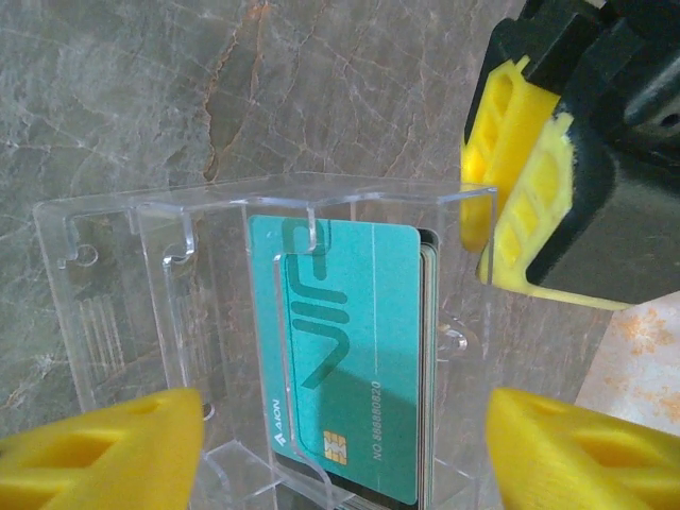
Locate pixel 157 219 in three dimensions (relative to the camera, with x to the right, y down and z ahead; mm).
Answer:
(-69, -12, 153)

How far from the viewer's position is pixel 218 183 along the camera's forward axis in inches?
6.53

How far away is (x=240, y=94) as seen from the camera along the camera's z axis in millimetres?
165

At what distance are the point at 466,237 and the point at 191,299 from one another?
0.110 m

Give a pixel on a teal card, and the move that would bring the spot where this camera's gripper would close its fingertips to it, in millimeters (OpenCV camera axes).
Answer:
[340, 352], offset (-1, -8, 20)

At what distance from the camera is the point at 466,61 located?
0.810ft

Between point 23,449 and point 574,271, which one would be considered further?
point 574,271

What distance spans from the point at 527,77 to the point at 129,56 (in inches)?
4.93

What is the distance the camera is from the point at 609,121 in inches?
2.91

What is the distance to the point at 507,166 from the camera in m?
0.117

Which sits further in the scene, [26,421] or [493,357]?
[493,357]

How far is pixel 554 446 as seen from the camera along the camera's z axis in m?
0.066

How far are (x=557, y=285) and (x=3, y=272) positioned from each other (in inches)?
6.28

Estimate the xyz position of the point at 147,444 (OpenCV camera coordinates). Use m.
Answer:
(-0.033, 0.032, 0.069)

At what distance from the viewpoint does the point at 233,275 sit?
0.178 meters

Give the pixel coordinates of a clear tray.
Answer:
[139,276]

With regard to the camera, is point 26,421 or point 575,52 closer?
point 575,52

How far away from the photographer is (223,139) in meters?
0.164

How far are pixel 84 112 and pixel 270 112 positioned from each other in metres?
0.068
